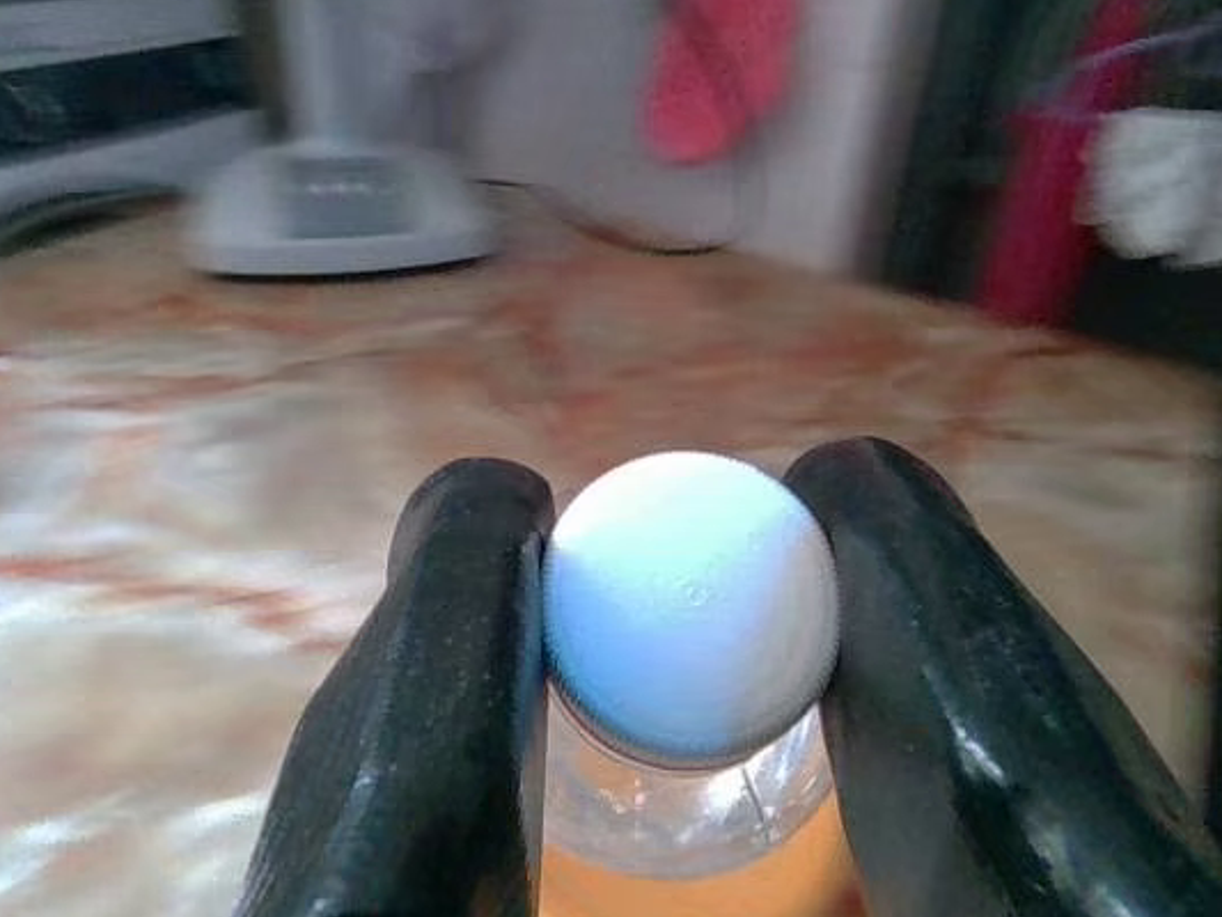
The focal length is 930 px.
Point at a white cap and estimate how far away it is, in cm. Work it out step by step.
Location: (686, 576)
Endpoints: (691, 452), (691, 766)
Size in the image = 766 - 452 = 314 px
Physical size ≈ 2.9 cm
Distance = focal length · physical size / size in the image = 930 · 2.9 / 314 = 8.6 cm
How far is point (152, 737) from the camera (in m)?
0.36
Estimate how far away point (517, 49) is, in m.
0.96
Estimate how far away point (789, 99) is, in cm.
84.9
